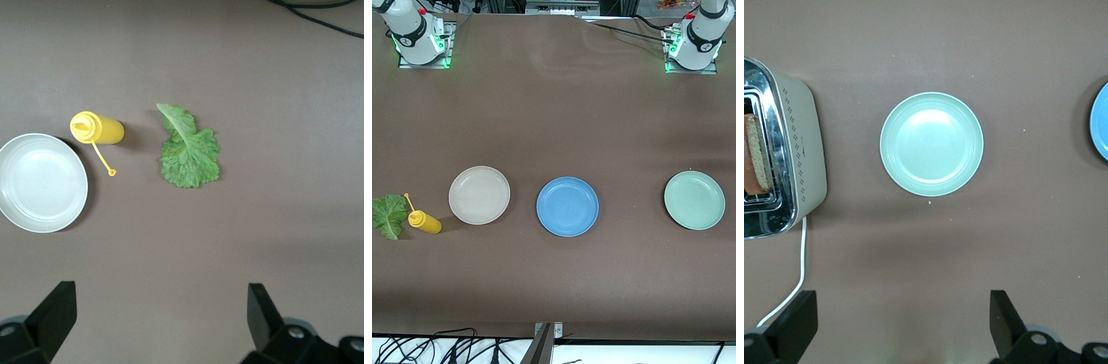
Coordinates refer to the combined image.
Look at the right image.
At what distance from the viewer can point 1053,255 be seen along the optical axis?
64.3 cm

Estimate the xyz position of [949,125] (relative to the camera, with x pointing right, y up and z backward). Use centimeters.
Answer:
(4.5, 11.0, -57.5)

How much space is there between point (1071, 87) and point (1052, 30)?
11.6 cm

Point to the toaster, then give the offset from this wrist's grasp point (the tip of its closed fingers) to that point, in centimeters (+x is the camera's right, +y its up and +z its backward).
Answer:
[803,151], offset (-17.9, 11.1, -29.1)

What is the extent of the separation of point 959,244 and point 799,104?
16.04 inches

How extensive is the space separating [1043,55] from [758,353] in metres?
0.632

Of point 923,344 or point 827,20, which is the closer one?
point 827,20

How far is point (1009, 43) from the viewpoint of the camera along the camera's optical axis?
56.5cm

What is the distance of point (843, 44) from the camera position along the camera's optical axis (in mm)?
548

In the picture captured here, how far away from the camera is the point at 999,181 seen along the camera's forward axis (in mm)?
608

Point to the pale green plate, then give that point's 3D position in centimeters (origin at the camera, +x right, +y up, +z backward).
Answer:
(932, 144), at (1.2, 7.4, -58.1)

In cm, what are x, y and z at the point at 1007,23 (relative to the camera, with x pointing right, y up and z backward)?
(15.5, 30.2, -55.8)

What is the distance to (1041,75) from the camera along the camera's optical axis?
1.896ft

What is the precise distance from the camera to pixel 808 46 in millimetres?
545

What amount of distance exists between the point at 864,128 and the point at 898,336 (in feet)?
1.529

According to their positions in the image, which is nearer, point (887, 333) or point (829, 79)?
point (829, 79)

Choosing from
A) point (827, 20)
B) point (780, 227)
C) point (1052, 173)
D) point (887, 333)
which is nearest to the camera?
point (780, 227)

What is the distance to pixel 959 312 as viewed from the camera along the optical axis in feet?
2.143

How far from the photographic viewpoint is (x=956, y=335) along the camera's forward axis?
0.663 meters
